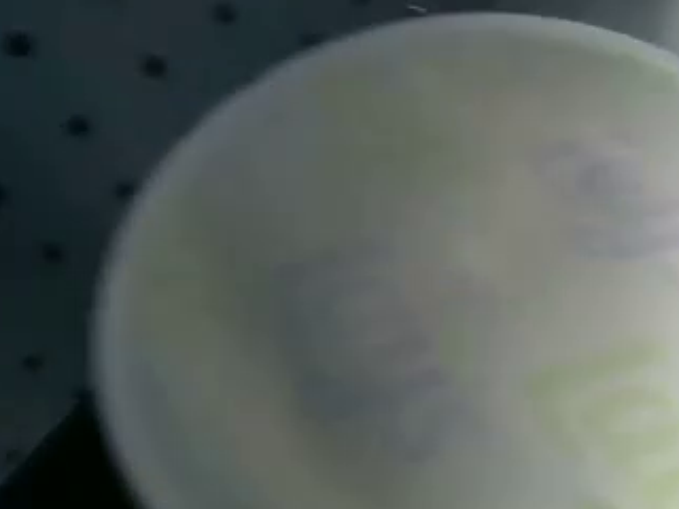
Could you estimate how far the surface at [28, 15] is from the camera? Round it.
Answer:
17 centimeters
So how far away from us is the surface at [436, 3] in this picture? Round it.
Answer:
29 centimeters
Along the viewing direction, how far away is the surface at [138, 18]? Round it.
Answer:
19 centimeters
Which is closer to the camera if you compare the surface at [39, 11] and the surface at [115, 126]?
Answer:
the surface at [39, 11]
